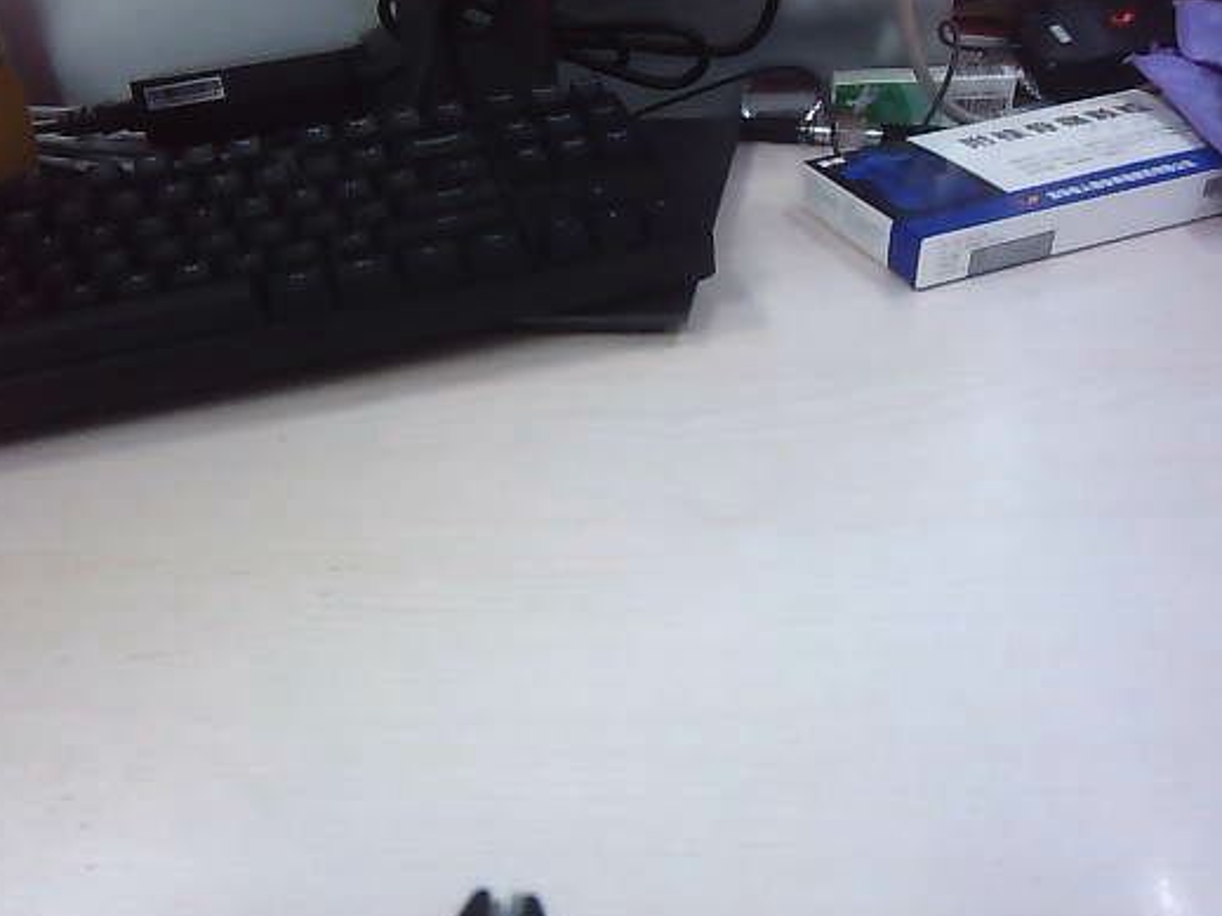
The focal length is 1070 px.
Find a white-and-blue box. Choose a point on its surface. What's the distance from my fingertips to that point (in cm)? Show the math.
Where the fingertips would meet: pixel (504, 911), depth ≈ 9.5 cm
White-and-blue box: pixel (973, 198), depth ≈ 43.4 cm
Ahead = object depth - fingertip depth = 43.4 - 9.5 = 33.9 cm
Right of the fingertips ≈ 15.7 cm
Down from the fingertips ≈ -15.3 cm
Total distance = sqrt(ahead^2 + right^2 + down^2) = sqrt(33.9^2 + 15.7^2 + (-15.3)^2) = 40.4 cm
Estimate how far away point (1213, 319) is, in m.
0.391
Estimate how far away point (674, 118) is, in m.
0.559
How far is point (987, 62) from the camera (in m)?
0.550
